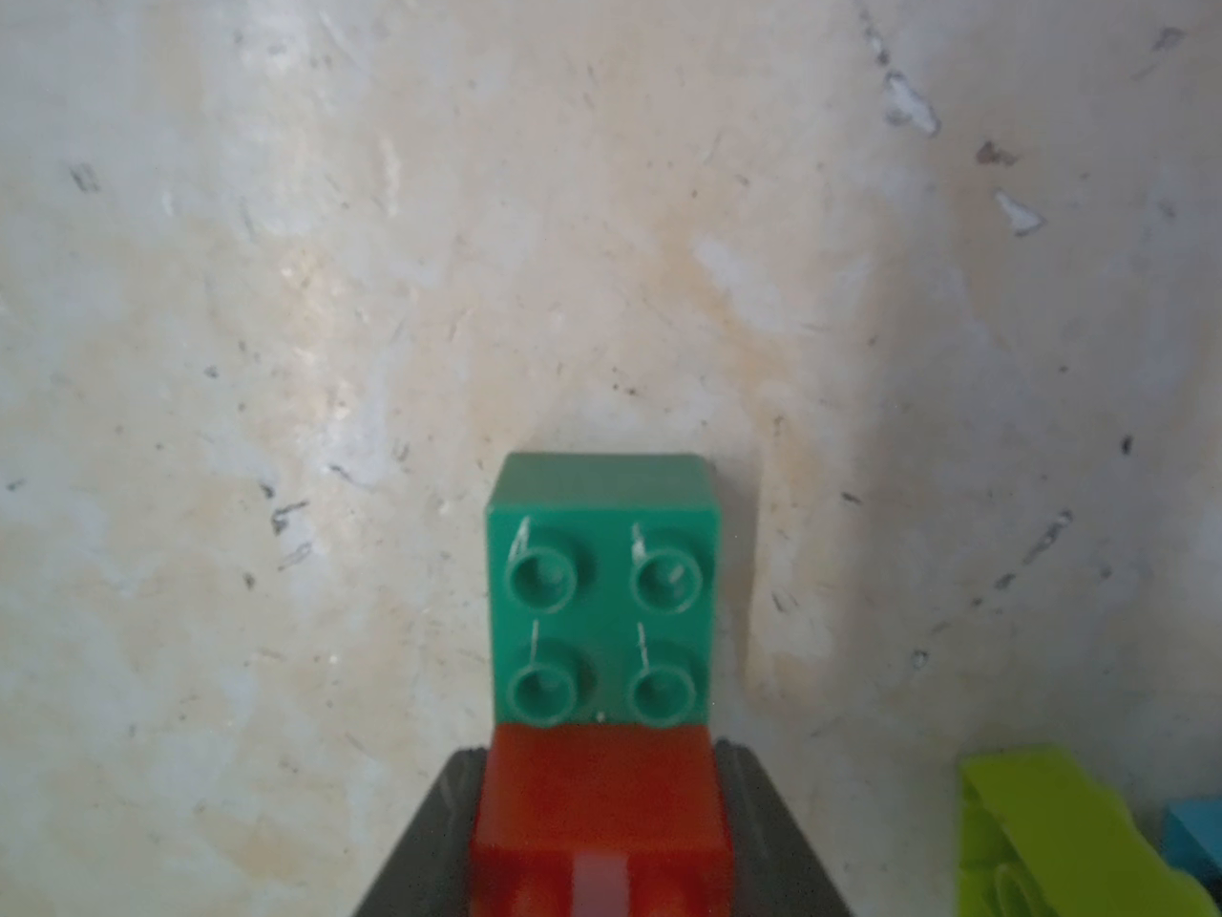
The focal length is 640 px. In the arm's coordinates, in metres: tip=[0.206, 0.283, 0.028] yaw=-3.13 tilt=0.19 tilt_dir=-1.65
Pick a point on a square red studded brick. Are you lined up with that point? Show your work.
Square red studded brick: pixel (599, 823)
Going straight down, the gripper lands at: (610, 765)
Error right in the image ≈ -0.002 m
Error up in the image ≈ 0.008 m, ignoring height (the point only appears below the landing spot because of the viewpoint)
Image right, in the arm's axes = (cos(yaw), sin(yaw)) = (cos(-3.13), sin(-3.13)) = (-1.000, -0.012)
Image up, in the arm's axes = (-sin(yaw), cos(yaw)) = (0.012, -1.000)
Move = error right × image right + error up × image up = -0.002 × (-1.000, -0.012) + 0.008 × (0.012, -1.000) = (0.002, -0.008) m
New position = tip + move = (0.206, 0.283) + (0.002, -0.008) = (0.208, 0.275) m
Length of the move = √(0.002² + (-0.008)²) = 0.008 m
Lined up (within 0.02 m)? 0.008 < 0.02, so yes
